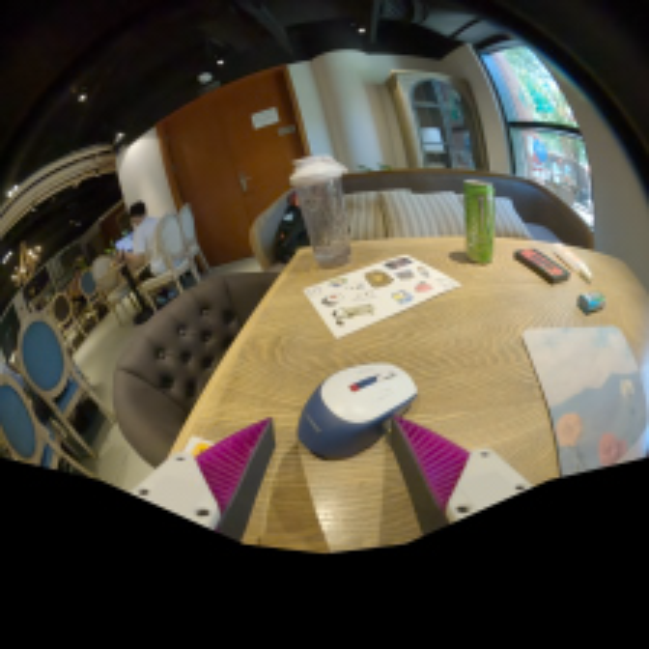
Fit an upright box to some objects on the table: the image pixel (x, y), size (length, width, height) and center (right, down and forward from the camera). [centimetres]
white and blue computer mouse: [349, 412], [10.3, 6.1, 3.4], [2.8, 7.3, 20.7] cm

